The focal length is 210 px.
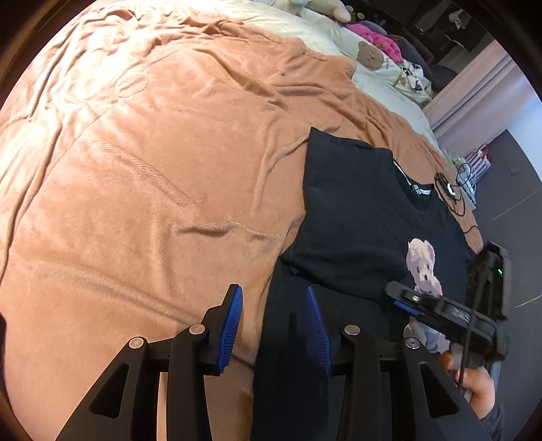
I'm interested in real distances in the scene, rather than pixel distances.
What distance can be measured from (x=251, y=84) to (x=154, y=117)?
0.16 meters

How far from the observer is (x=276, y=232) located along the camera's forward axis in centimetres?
19.4

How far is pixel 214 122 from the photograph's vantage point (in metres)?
0.22

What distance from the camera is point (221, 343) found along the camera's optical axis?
0.07 metres

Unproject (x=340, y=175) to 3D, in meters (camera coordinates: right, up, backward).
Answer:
(0.092, 0.078, -0.264)

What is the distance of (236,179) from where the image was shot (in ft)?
0.67

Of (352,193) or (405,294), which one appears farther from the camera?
(352,193)

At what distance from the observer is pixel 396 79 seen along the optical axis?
2.948 feet

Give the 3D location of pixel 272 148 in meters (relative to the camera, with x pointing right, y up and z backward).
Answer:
(-0.001, 0.105, -0.243)

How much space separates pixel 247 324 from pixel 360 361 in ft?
0.36

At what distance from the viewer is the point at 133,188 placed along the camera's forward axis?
15.4cm

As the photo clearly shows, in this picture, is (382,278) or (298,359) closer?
(298,359)

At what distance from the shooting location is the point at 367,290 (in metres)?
0.21

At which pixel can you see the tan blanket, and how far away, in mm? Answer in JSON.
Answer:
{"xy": [152, 169], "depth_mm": 167}

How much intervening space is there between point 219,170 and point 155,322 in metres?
0.15

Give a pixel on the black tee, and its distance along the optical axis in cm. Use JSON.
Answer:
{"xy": [356, 217], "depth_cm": 24.4}

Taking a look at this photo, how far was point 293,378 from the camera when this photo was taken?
0.14 meters

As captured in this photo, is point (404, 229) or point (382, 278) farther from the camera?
point (404, 229)

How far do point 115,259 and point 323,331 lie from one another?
6.02 inches
